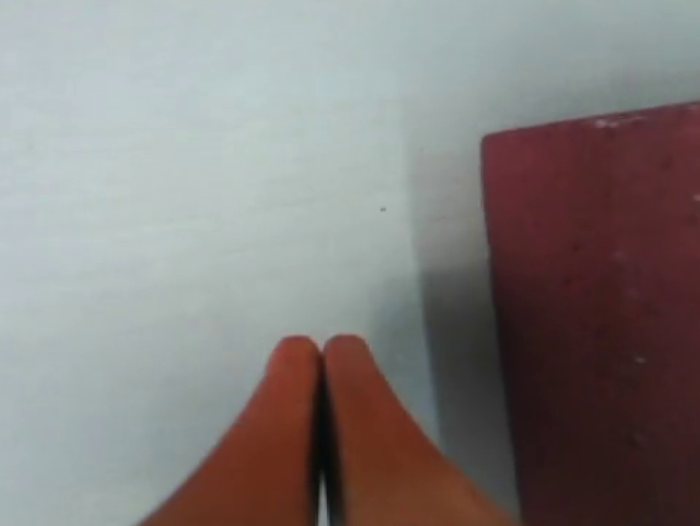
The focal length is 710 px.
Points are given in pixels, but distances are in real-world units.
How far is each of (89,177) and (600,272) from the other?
10.0 centimetres

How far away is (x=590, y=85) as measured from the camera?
174mm

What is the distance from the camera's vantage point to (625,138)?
12.1cm

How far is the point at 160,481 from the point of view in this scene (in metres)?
0.154

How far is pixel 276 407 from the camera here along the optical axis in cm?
9.3

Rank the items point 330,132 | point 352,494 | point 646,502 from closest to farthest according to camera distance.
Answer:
point 352,494 → point 646,502 → point 330,132

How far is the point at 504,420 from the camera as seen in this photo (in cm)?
17.7

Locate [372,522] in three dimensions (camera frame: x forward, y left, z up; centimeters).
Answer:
(7.0, -0.2, -2.4)

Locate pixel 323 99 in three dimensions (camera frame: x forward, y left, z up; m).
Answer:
(0.155, 0.006, 0.036)

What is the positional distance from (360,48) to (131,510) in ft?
0.361

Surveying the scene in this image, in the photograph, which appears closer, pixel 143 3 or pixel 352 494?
pixel 352 494

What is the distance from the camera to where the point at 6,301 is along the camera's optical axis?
0.141 m

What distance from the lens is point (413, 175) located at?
16.3 centimetres

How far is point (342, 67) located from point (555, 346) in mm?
74

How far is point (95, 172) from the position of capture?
5.61 inches

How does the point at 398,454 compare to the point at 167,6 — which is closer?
the point at 398,454

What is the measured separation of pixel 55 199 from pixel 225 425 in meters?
0.060

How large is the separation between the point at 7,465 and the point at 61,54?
0.272ft

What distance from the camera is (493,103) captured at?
16.7 centimetres

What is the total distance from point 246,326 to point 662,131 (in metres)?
0.089

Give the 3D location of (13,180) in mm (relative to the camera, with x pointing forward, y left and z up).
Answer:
(138, 67, 16)

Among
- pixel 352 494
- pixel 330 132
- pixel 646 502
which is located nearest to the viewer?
pixel 352 494

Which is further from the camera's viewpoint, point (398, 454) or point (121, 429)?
point (121, 429)
